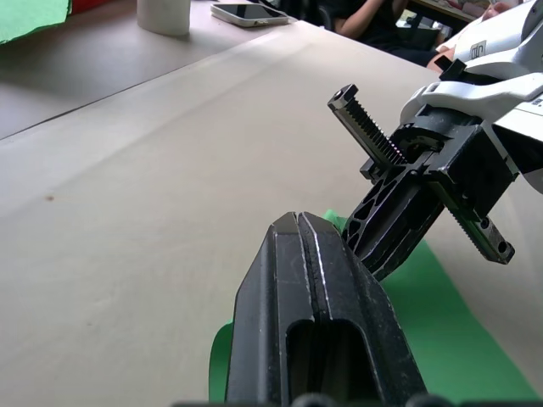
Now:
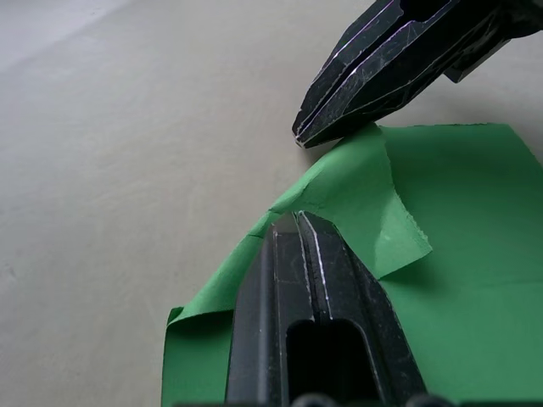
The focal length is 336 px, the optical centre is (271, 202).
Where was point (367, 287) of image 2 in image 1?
on the gripper
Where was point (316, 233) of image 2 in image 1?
on the gripper
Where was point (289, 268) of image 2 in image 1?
on the gripper
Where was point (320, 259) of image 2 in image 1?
on the gripper
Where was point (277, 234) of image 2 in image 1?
on the gripper
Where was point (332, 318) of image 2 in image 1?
on the gripper
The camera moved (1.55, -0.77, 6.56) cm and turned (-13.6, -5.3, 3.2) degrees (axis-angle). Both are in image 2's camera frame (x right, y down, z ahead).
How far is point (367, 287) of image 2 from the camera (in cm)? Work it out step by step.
In image 1: it moves with the camera, so can't triangulate
Depth by eye ≈ 6.5 cm
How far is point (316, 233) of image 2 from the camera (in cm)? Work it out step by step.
In image 1: it moves with the camera, so can't triangulate
Depth by eye ≈ 7.5 cm
